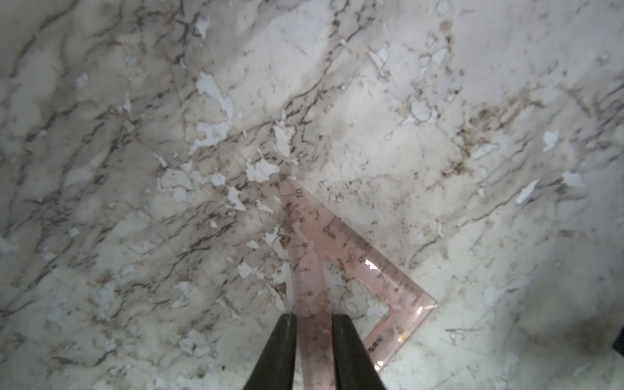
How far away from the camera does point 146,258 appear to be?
0.092m

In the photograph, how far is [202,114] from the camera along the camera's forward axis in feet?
0.286

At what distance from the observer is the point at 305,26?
3.34 inches

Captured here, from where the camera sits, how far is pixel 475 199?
94mm

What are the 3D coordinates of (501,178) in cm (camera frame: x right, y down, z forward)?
(8.0, -0.7, 9.3)

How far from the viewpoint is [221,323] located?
9.6 cm

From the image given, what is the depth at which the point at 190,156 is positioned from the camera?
3.49 inches

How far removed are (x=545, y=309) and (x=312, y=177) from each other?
0.396ft

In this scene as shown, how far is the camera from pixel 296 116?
0.289 ft

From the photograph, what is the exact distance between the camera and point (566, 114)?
0.091 m

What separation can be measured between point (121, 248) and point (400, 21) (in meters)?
0.140

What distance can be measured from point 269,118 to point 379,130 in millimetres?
44

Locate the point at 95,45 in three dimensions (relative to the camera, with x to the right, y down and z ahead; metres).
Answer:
(-0.080, -0.052, 0.084)

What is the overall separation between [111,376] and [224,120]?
117 mm

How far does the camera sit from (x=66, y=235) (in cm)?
9.1

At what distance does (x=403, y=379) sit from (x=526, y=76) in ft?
0.435

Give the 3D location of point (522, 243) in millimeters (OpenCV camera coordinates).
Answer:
(92, 20, 96)

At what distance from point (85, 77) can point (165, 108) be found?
0.100ft
